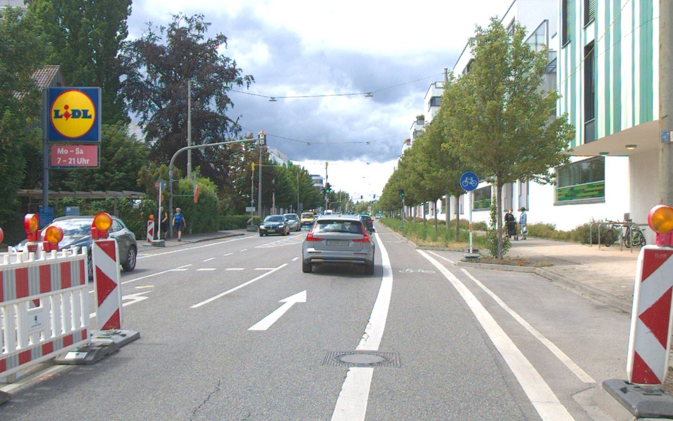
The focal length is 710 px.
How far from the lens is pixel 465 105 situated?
72.1ft

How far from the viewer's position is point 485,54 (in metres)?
21.2

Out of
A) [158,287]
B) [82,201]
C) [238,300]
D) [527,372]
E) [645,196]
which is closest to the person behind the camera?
[527,372]

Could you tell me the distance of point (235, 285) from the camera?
14.8 m

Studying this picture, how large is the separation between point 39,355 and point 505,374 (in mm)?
4301

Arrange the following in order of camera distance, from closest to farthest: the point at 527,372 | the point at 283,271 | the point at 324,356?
the point at 527,372, the point at 324,356, the point at 283,271

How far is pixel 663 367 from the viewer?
640 centimetres

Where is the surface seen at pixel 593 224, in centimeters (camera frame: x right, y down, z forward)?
(1085, 56, 2997)

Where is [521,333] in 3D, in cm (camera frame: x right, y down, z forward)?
(236, 149, 903)

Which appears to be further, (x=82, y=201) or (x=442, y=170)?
(x=82, y=201)

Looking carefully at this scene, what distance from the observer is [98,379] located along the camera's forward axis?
6374 millimetres

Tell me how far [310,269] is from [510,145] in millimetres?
7197

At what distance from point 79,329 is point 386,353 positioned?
317 centimetres

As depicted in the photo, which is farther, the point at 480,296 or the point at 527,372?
the point at 480,296

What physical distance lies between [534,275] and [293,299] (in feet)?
26.9

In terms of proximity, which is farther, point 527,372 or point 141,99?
point 141,99

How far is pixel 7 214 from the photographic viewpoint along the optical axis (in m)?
35.6

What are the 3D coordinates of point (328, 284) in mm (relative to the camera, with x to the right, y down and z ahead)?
(-171, 1487, 14934)

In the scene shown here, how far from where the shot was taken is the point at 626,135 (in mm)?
23093

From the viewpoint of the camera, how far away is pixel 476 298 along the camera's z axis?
1279 cm

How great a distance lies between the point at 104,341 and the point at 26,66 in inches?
1206

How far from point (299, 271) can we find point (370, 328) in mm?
9323

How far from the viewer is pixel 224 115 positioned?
6858 cm
